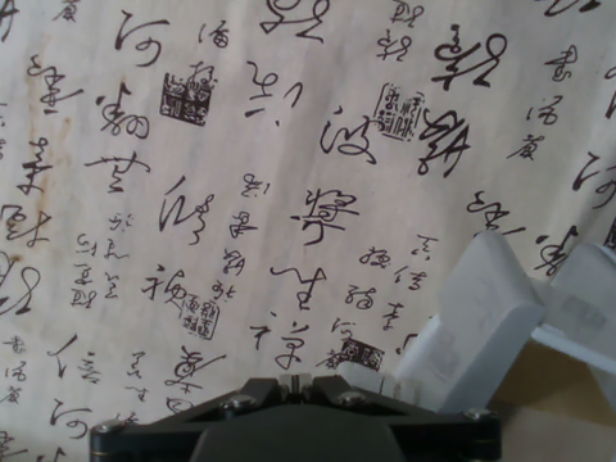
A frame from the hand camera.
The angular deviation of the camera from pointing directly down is 19 degrees.
